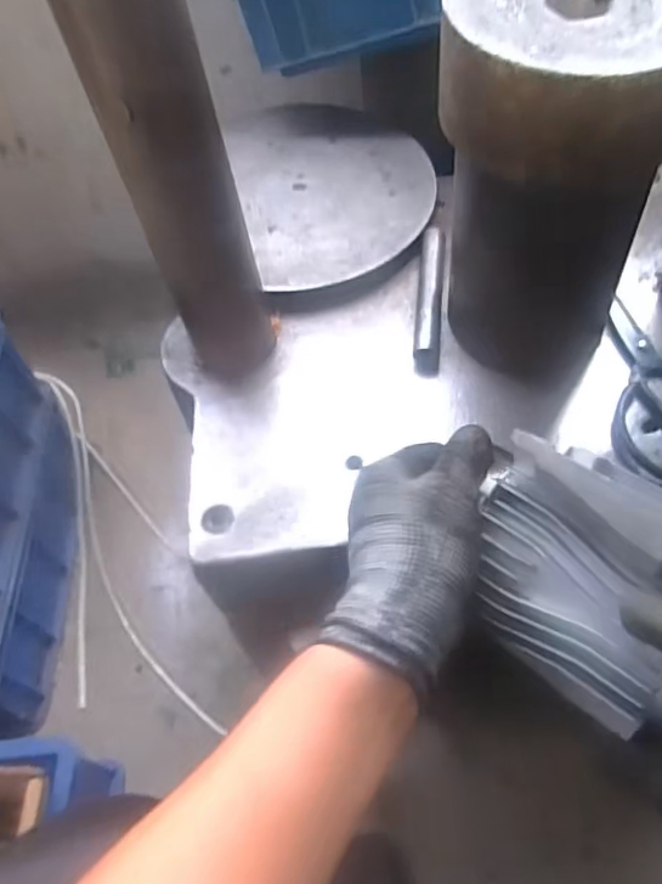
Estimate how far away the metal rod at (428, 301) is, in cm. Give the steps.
Opposite edges: (432, 225), (425, 376)
Actual size ≈ 12.9 cm
Size in the image = √((432 − 425)² + (376 − 225)²) = 151 px
Focal length ≈ 690 px
Depth = focal length × actual size / size in the image = 690 × 12.9 / 151 = 58.9 cm
